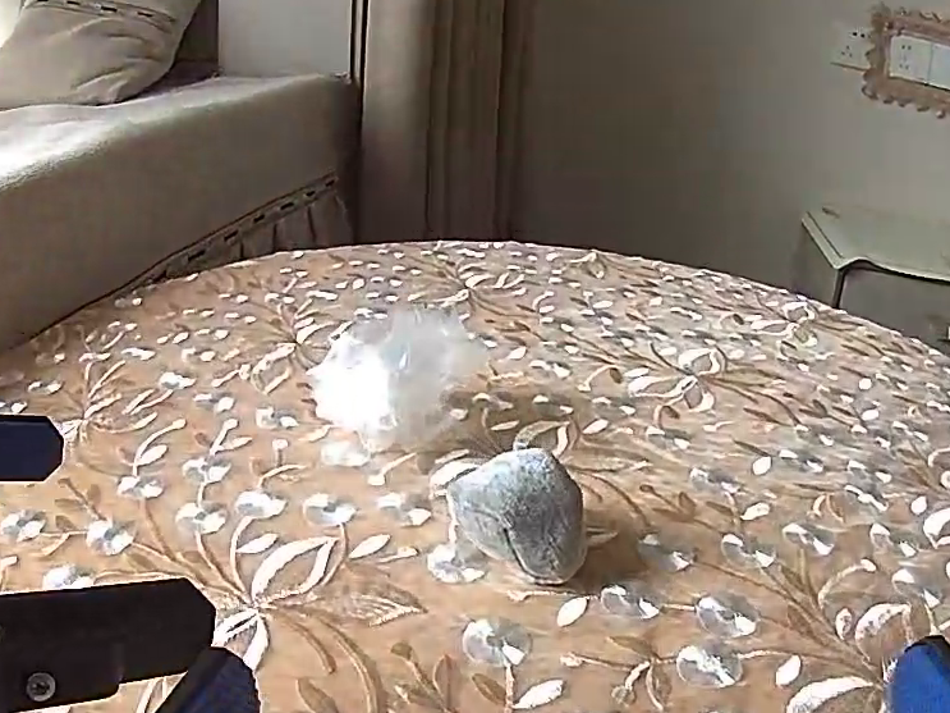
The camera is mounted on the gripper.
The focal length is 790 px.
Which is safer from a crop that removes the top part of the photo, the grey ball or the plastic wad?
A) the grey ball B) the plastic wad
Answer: A
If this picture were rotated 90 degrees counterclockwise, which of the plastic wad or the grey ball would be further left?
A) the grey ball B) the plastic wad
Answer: B
